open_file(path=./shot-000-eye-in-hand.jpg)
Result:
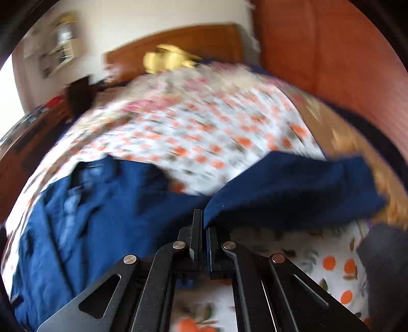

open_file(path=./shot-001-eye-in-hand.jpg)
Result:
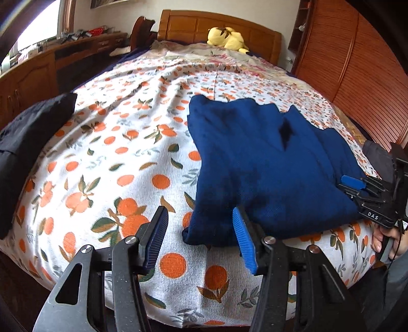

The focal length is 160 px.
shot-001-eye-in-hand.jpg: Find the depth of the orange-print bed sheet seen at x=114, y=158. 0.176 meters.
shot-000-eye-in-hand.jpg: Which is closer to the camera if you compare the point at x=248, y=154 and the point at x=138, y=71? The point at x=248, y=154.
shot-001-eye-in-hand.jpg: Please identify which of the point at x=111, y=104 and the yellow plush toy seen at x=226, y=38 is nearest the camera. The point at x=111, y=104.
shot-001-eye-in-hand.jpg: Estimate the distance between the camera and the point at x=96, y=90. 0.346 meters.
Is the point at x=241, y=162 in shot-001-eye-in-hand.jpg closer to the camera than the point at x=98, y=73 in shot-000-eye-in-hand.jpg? Yes.
